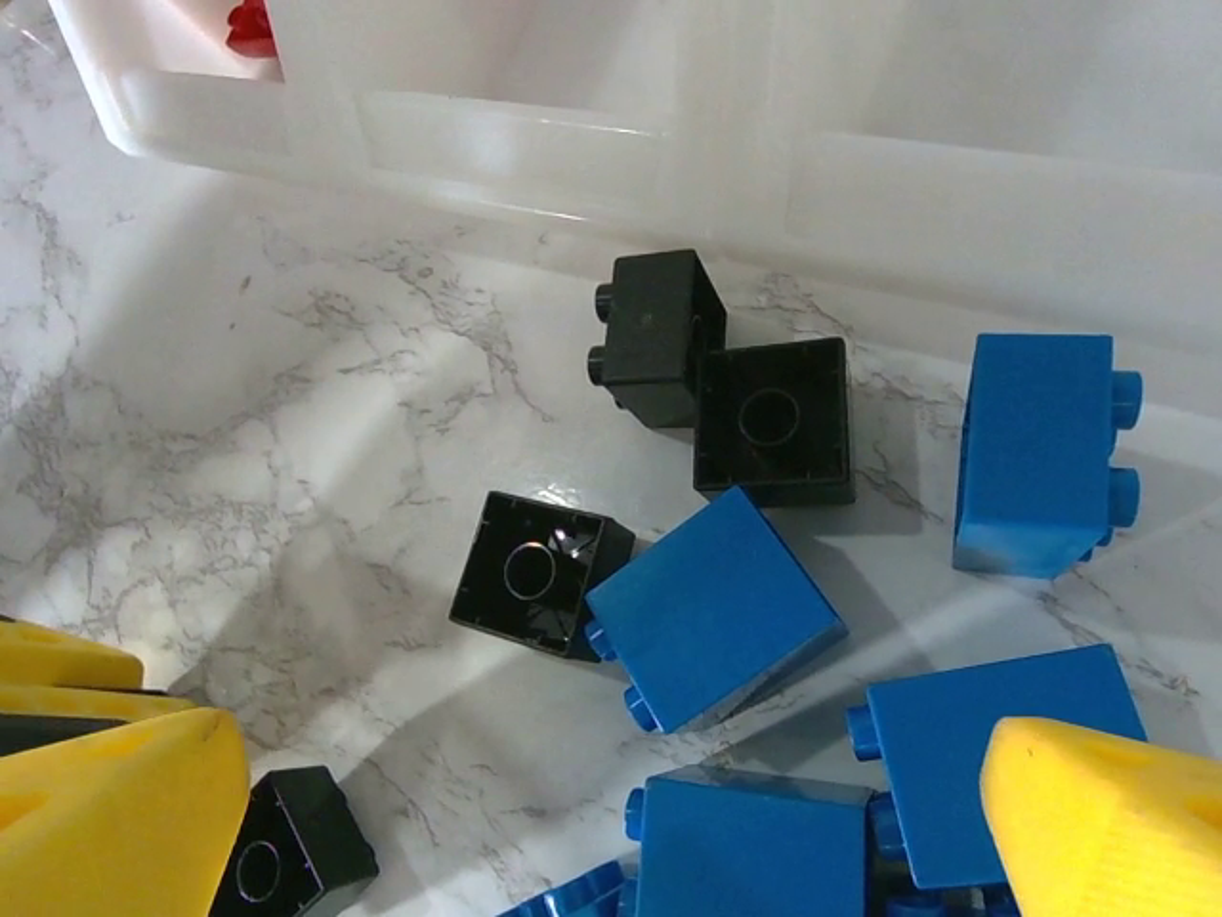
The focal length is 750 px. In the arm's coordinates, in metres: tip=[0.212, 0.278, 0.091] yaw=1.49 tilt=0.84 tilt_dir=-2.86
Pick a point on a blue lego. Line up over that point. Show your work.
Blue lego: pixel (713, 608)
Where the gripper would land: (751, 746)
Error right in the picture ≈ 0.001 m
Error up in the picture ≈ 0.024 m
Picture right, in the arm's axes = (cos(yaw), sin(yaw)) = (cos(1.49), sin(1.49)) = (0.081, 0.997)
Picture up, in the arm's axes = (-sin(yaw), cos(yaw)) = (-0.997, 0.081)
Move = error right · picture right + error up · picture up = 0.001 · (0.081, 0.997) + 0.024 · (-0.997, 0.081) = (-0.024, 0.003) m
Target = tip + move = (0.212, 0.278) + (-0.024, 0.003) = (0.188, 0.281) m
Length of the move = √((-0.024)² + 0.003²) = 0.024 m
Lined up before moving (within 0.02 m)? 0.024 ≥ 0.02, so no
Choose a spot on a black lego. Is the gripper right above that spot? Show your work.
Black lego: pixel (533, 574)
Where the gripper would land: (751, 746)
Error right in the picture ≈ -0.042 m
Error up in the picture ≈ 0.036 m
Picture right, in the arm's axes = (cos(yaw), sin(yaw)) = (cos(1.49), sin(1.49)) = (0.081, 0.997)
Picture up, in the arm's axes = (-sin(yaw), cos(yaw)) = (-0.997, 0.081)
Move = error right · picture right + error up · picture up = -0.042 · (0.081, 0.997) + 0.036 · (-0.997, 0.081) = (-0.039, -0.039) m
Target = tip + move = (0.212, 0.278) + (-0.039, -0.039) = (0.173, 0.239) m
Length of the move = √((-0.039)² + (-0.039)²) = 0.055 m
Lined up (within 0.02 m)? 0.055 ≥ 0.02, so no
